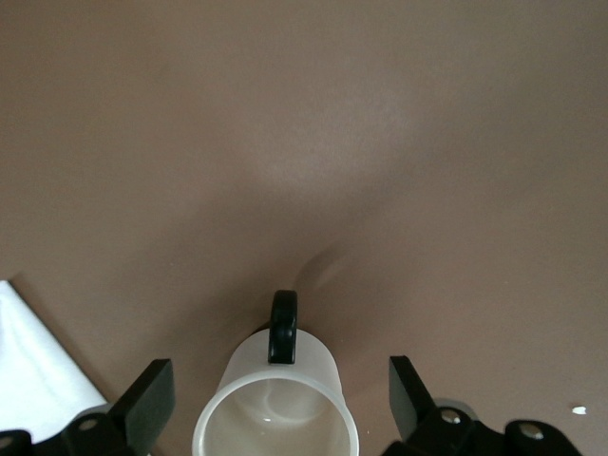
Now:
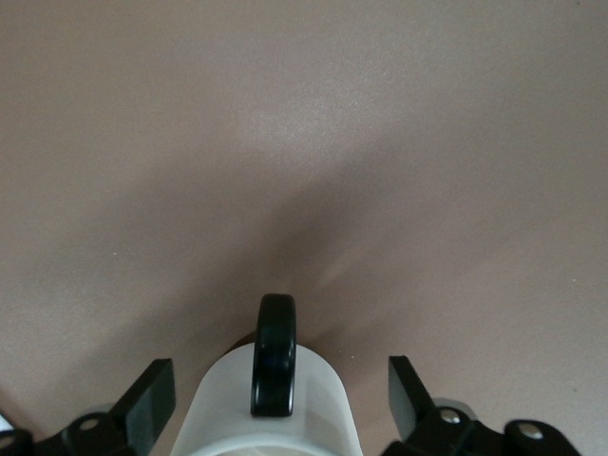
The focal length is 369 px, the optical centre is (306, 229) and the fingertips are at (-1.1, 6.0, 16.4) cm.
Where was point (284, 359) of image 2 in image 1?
[288, 330]
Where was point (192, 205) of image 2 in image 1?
[226, 230]
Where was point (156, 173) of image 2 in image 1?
[201, 208]
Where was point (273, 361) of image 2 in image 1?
[281, 331]
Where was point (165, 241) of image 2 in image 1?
[207, 256]
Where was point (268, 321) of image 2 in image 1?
[279, 306]
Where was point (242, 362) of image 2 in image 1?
[262, 339]
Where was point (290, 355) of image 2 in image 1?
[292, 327]
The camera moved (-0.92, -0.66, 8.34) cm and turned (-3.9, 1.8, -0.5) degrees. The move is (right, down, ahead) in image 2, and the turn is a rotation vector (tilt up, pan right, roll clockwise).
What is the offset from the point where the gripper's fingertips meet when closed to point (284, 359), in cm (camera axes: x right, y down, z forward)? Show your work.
Match in image 1: (288, 330)
Lens distortion: small
Corrected for the turn = (288, 330) rotated by (3.9, -1.8, 0.5) degrees = (276, 303)
Parallax in y = 303 - 359 = -56 px
Pixels from centre = 303 - 229 = 74 px
Depth = (focal length * move down - pixels from centre * move ahead) / parallax = (369 * (-0.66) - 74 * 8.34) / (-56) = (-243.54 - 617.16) / (-56) = -860.7 / (-56) = 15.4 cm
Right of the camera = (x - centre x) * depth / focal length = (284 - 306) * 15.4 / 369 = -0.9 cm
Down from the camera = (y - centre y) * depth / focal length = (359 - 229) * 15.4 / 369 = 5.4 cm
From the fingertips = (right, down, depth) - fingertips = (-0.9, 5.4, 15.4) - (-1.1, 6.0, 16.4) = (0.2, -0.6, -1.0) cm
If I closed now, would that point be between the fingertips? yes
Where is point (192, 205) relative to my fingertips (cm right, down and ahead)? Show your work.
Match in image 1: (226, 230)
Lens distortion: small
Corrected for the turn = (226, 230) rotated by (3.9, -1.8, 0.5) degrees = (214, 204)
Parallax in x = 214 - 192 = 22 px
Pixels from centre = 214 - 306 = -92 px
Depth = (focal length * move right - pixels from centre * move ahead) / parallax = (369 * (-0.92) - (-92) * 8.34) / 22 = (-339.48 - (-767.28)) / 22 = 427.8 / 22 = 19.4 cm
Right of the camera = (x - centre x) * depth / focal length = (192 - 306) * 19.4 / 369 = -6.0 cm
Down from the camera = (y - centre y) * depth / focal length = (205 - 229) * 19.4 / 369 = -1.3 cm
From the fingertips = (right, down, depth) - fingertips = (-6.0, -1.3, 19.4) - (-1.1, 6.0, 16.4) = (-4.9, -7.3, 3.0) cm
If I closed now, would that point be between the fingertips? no
